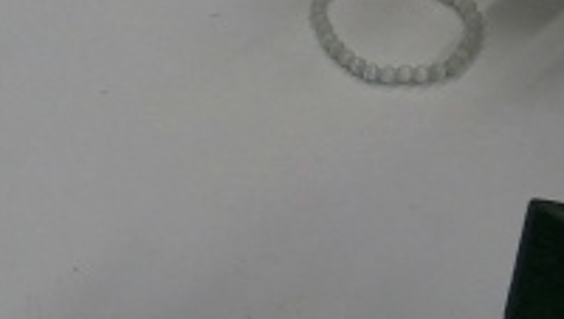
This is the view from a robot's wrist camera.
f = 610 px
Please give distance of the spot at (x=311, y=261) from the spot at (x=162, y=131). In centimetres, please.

Straight line: 7.6 cm.

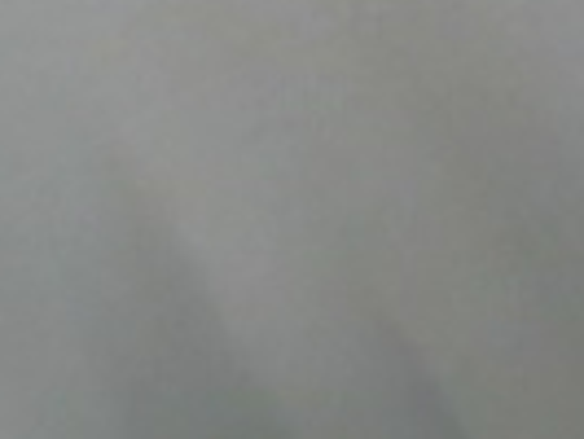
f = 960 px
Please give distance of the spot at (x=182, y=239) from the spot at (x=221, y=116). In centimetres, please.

Straight line: 2.5 cm.

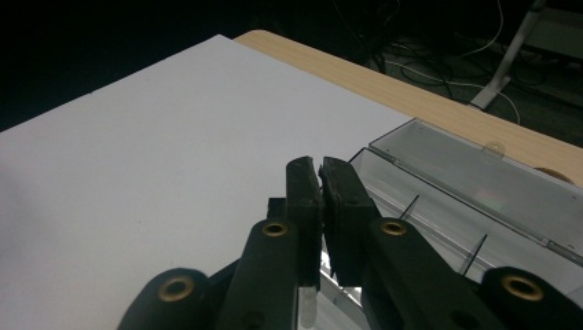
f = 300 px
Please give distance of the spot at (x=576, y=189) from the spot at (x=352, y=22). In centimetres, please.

Straight line: 165.2 cm.

